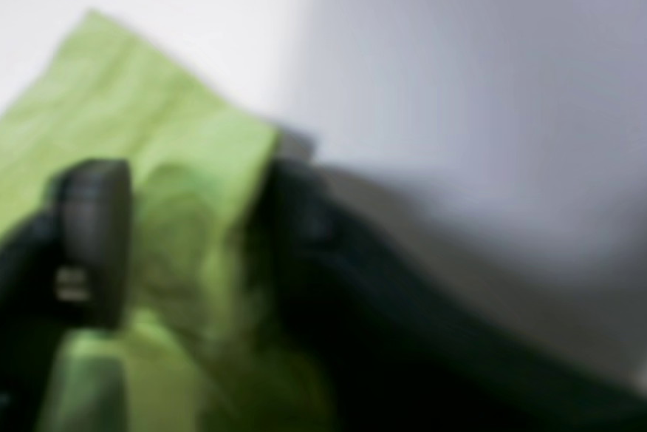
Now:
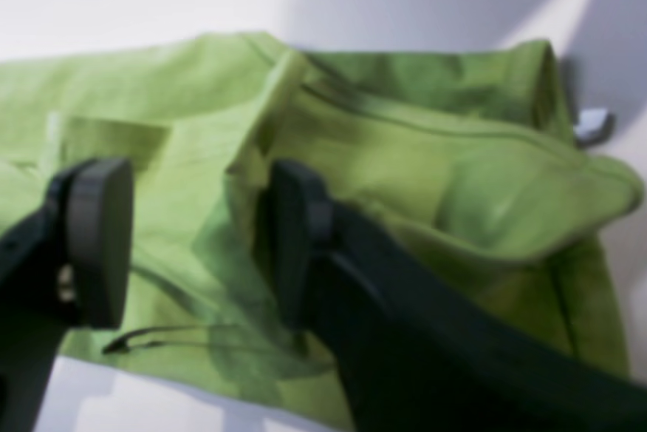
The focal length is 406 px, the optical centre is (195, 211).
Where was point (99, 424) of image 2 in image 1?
out of view
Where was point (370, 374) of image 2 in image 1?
on the gripper
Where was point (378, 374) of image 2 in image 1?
on the gripper
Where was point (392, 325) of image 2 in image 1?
on the gripper
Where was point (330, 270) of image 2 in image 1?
on the gripper
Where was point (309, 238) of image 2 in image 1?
on the gripper
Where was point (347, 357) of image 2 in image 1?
on the gripper
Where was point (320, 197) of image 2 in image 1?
on the gripper
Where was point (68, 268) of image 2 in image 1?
on the gripper
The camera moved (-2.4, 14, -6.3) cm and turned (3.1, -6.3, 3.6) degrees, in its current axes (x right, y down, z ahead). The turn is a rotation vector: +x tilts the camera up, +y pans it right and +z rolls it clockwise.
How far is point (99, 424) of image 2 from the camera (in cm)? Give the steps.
Match in image 1: out of view, so can't triangulate
Estimated depth ≈ 18.9 cm
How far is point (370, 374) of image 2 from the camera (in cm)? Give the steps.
Match in image 1: it moves with the camera, so can't triangulate
Estimated depth ≈ 7.1 cm
